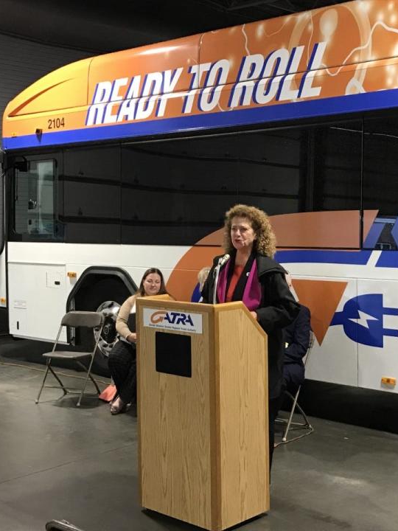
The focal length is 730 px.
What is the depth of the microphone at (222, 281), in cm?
409.4
